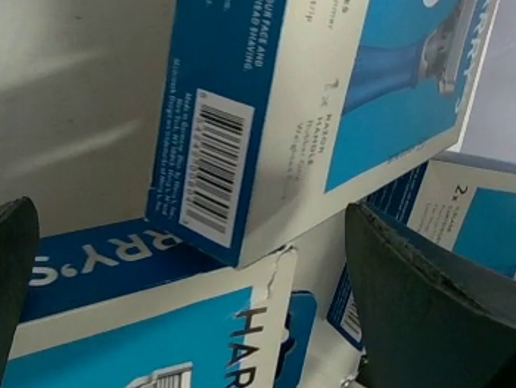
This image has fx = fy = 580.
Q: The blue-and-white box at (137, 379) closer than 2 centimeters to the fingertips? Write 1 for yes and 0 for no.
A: 0
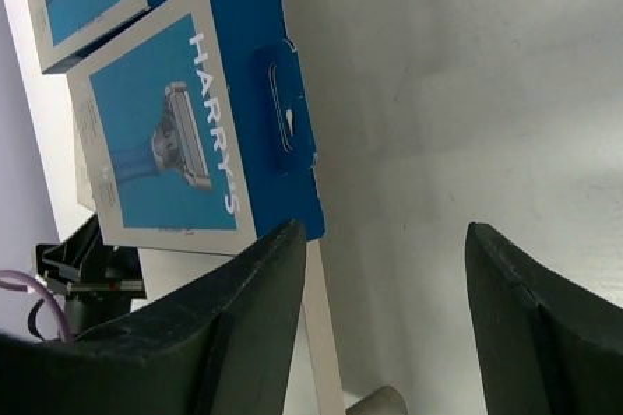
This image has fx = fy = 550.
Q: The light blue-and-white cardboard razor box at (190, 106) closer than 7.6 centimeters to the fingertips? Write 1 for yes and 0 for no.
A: 0
